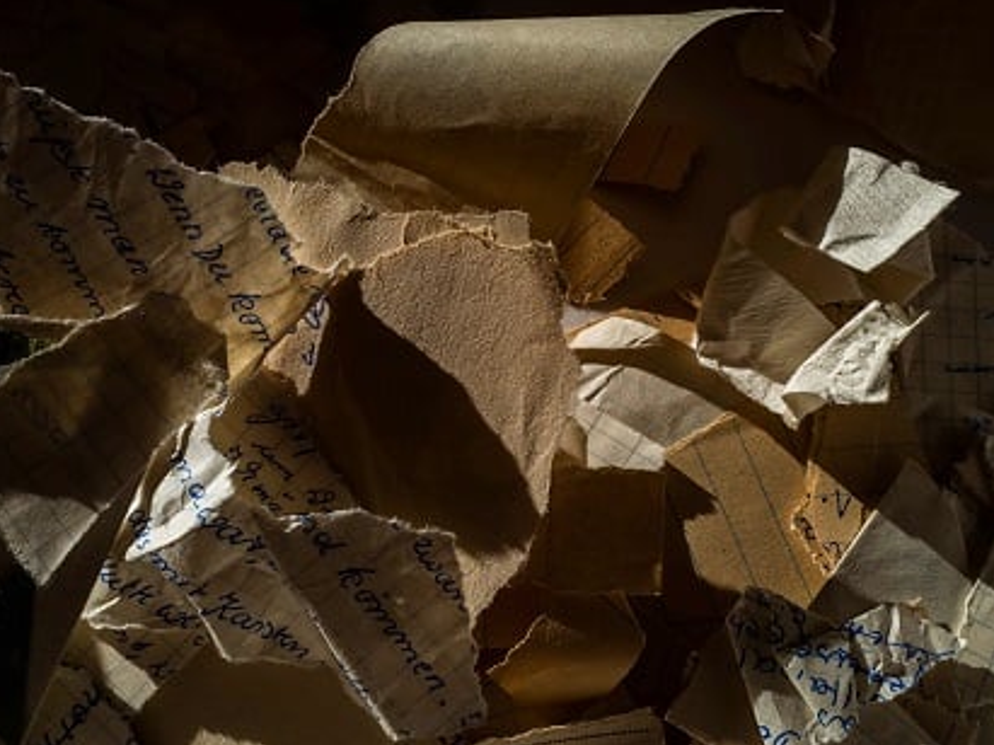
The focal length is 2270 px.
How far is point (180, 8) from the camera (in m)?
0.486
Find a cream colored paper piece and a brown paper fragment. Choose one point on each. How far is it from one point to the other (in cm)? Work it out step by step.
Cream colored paper piece: at (110, 216), depth ~ 41.1 cm
Brown paper fragment: at (451, 393), depth ~ 42.5 cm
Gap across the image ~ 6.9 cm
Depth gap = 42.5 - 41.1 = 1.4 cm
Distance = sqrt(gap across the image**2 + depth gap**2) = sqrt(6.9**2 + 1.4**2) = 7.0 cm
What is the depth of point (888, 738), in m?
0.429
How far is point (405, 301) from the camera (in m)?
0.429
